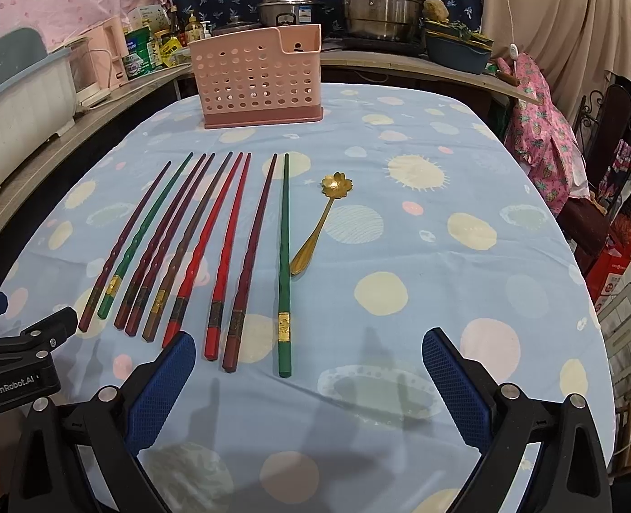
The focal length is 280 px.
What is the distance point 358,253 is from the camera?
0.204 meters

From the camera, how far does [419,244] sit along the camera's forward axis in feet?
0.679

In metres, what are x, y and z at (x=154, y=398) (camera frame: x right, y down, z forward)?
(-0.051, 0.045, 0.069)

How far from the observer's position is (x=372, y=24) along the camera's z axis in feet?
2.171

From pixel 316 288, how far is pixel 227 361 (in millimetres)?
75

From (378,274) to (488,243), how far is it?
4.17 inches

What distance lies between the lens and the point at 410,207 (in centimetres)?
23.6

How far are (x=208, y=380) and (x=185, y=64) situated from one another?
0.842 meters

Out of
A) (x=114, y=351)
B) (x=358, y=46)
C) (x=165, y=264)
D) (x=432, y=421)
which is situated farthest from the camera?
(x=358, y=46)

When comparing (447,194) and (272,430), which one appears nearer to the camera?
(272,430)

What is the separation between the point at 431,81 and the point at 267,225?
79.3 cm

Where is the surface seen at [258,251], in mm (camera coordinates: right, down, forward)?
(-43, -4, 210)

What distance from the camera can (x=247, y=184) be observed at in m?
0.269

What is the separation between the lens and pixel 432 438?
0.387 feet

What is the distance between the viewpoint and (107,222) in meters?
0.248

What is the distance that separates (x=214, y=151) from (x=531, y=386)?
1.307ft

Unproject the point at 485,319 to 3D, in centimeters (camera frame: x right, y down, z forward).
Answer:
(11.4, 4.3, 16.1)

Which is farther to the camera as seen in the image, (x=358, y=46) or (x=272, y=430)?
(x=358, y=46)

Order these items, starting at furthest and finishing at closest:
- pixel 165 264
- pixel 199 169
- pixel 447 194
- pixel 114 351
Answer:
pixel 199 169
pixel 447 194
pixel 165 264
pixel 114 351

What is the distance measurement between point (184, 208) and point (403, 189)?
0.212m

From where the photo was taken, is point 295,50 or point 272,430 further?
point 295,50

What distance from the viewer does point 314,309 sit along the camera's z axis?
0.176 metres

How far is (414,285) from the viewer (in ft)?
0.600
